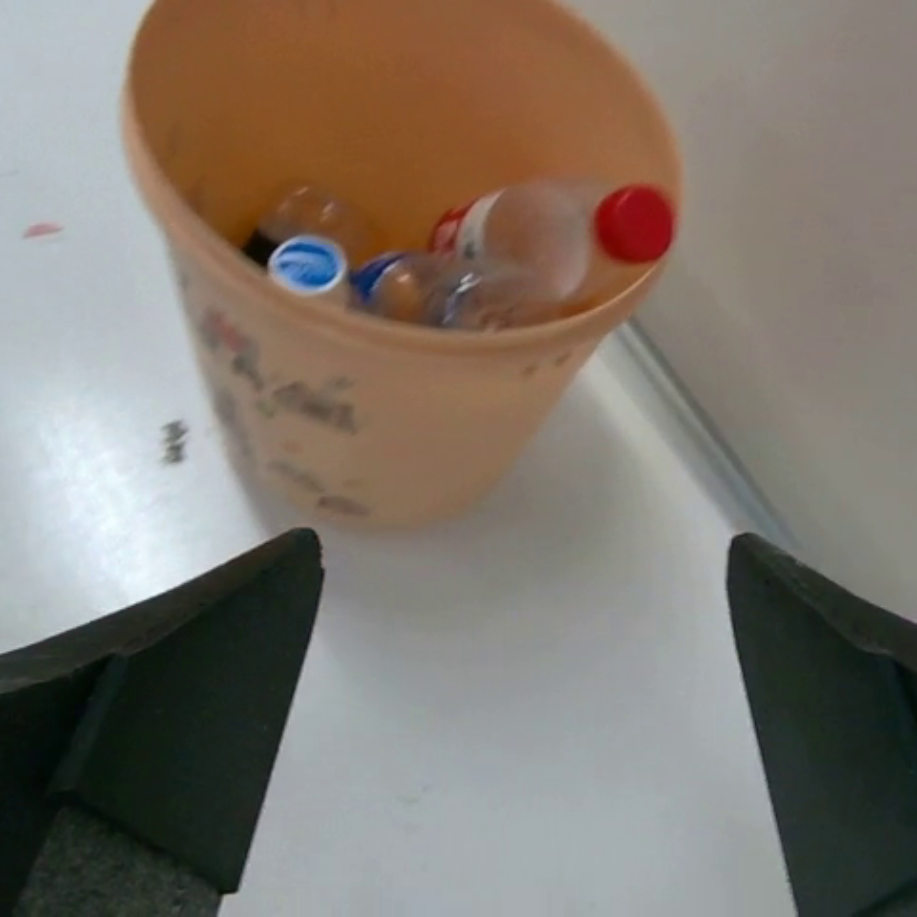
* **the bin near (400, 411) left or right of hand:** Left
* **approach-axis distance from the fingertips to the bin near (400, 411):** 5 in
